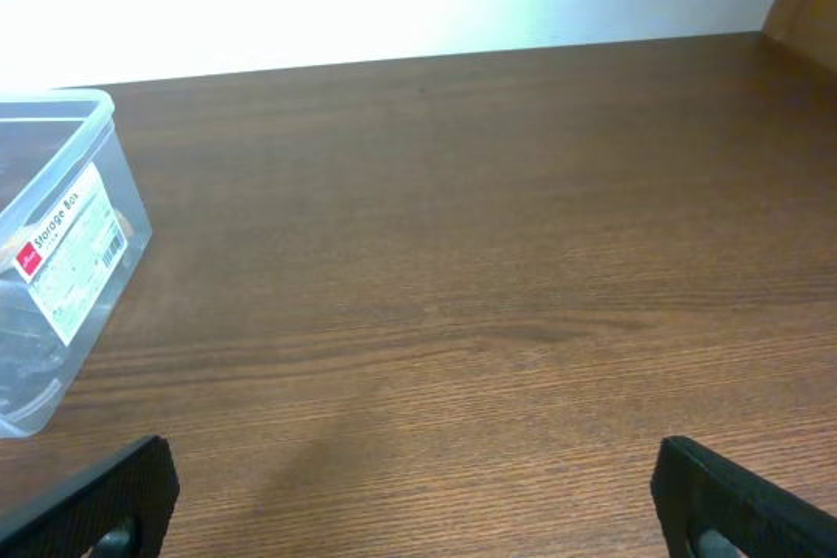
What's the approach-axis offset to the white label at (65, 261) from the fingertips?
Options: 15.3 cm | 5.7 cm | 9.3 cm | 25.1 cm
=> 15.3 cm
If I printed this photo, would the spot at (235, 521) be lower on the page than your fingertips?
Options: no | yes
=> yes
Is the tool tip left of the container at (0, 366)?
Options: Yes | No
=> No
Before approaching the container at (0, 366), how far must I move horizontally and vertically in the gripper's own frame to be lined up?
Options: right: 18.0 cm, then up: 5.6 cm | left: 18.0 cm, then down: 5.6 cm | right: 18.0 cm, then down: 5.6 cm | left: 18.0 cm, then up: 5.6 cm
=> left: 18.0 cm, then down: 5.6 cm
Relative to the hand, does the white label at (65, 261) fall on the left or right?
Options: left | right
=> left
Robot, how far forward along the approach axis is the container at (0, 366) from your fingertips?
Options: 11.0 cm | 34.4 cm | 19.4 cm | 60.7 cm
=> 11.0 cm
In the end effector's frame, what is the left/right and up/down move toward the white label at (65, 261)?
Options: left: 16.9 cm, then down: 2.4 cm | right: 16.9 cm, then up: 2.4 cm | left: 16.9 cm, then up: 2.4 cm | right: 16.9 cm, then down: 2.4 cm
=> left: 16.9 cm, then down: 2.4 cm
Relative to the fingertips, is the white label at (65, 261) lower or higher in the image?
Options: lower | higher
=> higher
